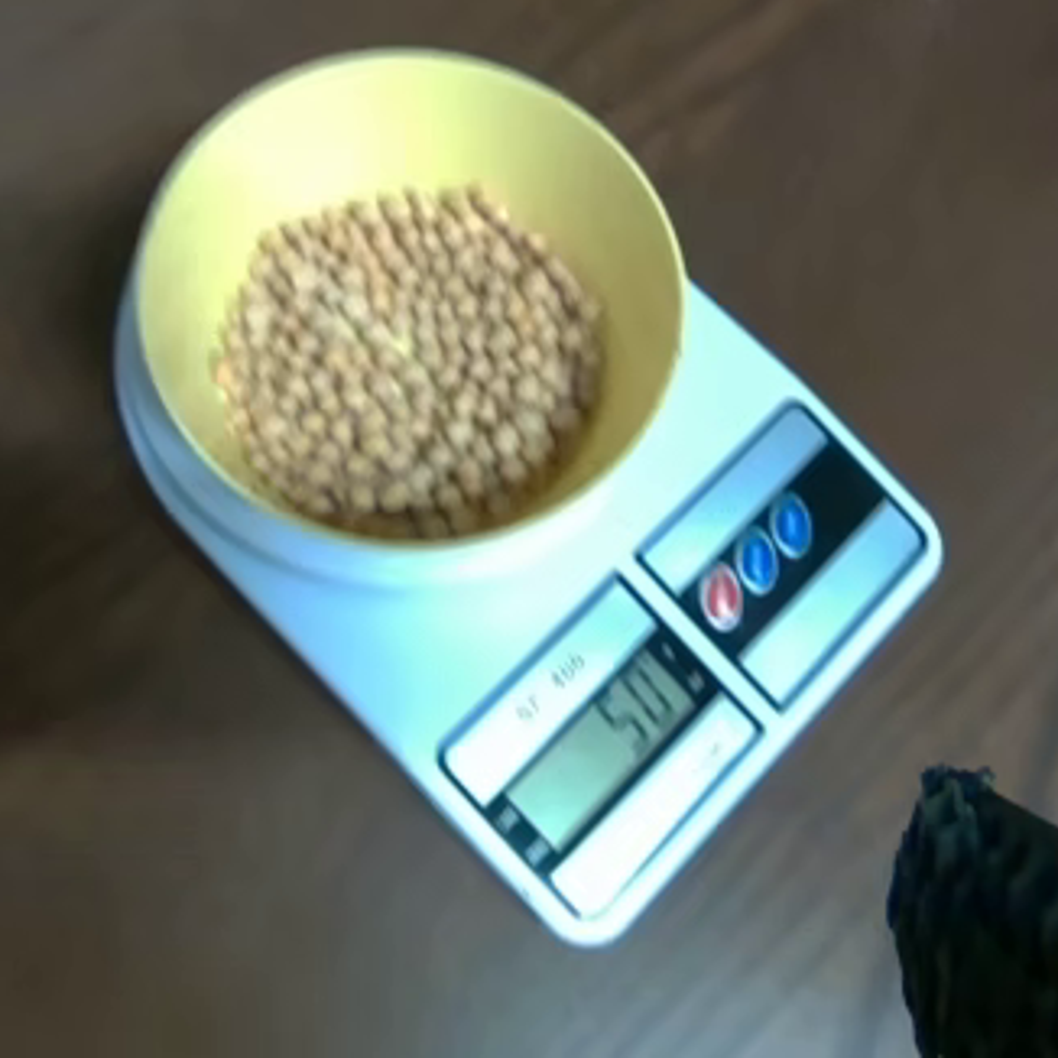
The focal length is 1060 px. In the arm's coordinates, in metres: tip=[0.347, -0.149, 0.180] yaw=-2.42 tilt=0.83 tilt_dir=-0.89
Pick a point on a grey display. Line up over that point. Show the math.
Grey display: at (618, 715)
Going straight down, the gripper lands at: (375, 876)
Error right in the picture ~ 0.061 m
Error up in the picture ~ 0.039 m
Picture right, in the arm's axes = (cos(yaw), sin(yaw)) = (cos(-2.42), sin(-2.42)) = (-0.751, -0.661)
Picture up, in the arm's axes = (-sin(yaw), cos(yaw)) = (0.661, -0.751)
Move = error right * picture right + error up * picture up = 0.061 * (-0.751, -0.661) + 0.039 * (0.661, -0.751) = (-0.020, -0.070) m
Target = tip + move = (0.347, -0.149) + (-0.020, -0.070) = (0.327, -0.219) m
Length of the move = sqrt((-0.020)**2 + (-0.070)**2) = 0.073 m
Lined up already (within 0.02 m)? 0.073 >= 0.02, so no
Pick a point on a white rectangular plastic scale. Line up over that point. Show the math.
White rectangular plastic scale: at (339, 621)
Going straight down, the gripper lands at: (375, 876)
Error right in the picture ~ -0.012 m
Error up in the picture ~ 0.061 m
Picture right, in the arm's axes = (cos(yaw), sin(yaw)) = (cos(-2.42), sin(-2.42)) = (-0.751, -0.661)
Picture up, in the arm's axes = (-sin(yaw), cos(yaw)) = (0.661, -0.751)
Move = error right * picture right + error up * picture up = -0.012 * (-0.751, -0.661) + 0.061 * (0.661, -0.751) = (0.049, -0.038) m
Target = tip + move = (0.347, -0.149) + (0.049, -0.038) = (0.396, -0.187) m
Length of the move = sqrt(0.049**2 + (-0.038)**2) = 0.062 m
Lined up already (within 0.02 m)? 0.062 >= 0.02, so no
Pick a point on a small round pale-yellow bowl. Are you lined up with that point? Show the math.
Small round pale-yellow bowl: at (193, 199)
Going straight down, the gripper lands at: (375, 876)
Error right in the picture ~ -0.047 m
Error up in the picture ~ 0.148 m
Picture right, in the arm's axes = (cos(yaw), sin(yaw)) = (cos(-2.42), sin(-2.42)) = (-0.751, -0.661)
Picture up, in the arm's axes = (-sin(yaw), cos(yaw)) = (0.661, -0.751)
Move = error right * picture right + error up * picture up = -0.047 * (-0.751, -0.661) + 0.148 * (0.661, -0.751) = (0.133, -0.080) m
Target = tip + move = (0.347, -0.149) + (0.133, -0.080) = (0.480, -0.229) m
Length of the move = sqrt(0.133**2 + (-0.080)**2) = 0.155 m
Lined up (within 0.02 m)? 0.155 >= 0.02, so no
